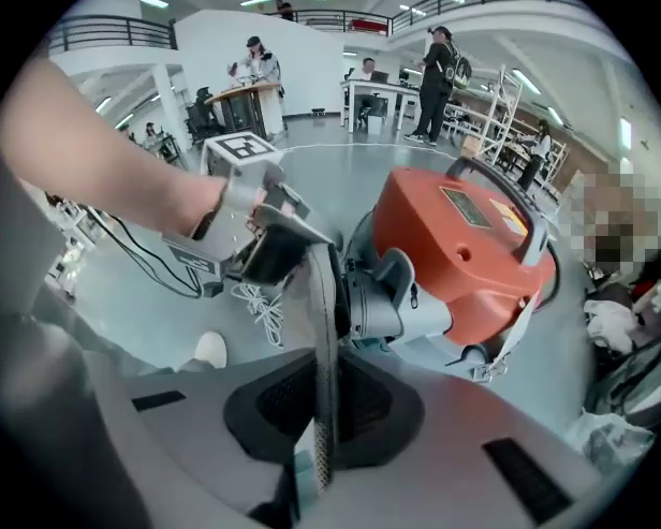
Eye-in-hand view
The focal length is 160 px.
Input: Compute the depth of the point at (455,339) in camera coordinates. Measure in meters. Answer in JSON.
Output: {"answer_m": 0.122}
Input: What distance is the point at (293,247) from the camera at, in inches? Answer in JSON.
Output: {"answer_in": 7.6}
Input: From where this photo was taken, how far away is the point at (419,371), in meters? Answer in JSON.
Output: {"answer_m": 0.065}
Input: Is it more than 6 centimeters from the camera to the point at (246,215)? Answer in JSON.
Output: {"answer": true}
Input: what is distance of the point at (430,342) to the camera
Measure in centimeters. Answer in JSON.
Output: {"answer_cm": 13.0}
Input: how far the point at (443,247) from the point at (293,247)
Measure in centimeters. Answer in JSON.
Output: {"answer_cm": 15.4}
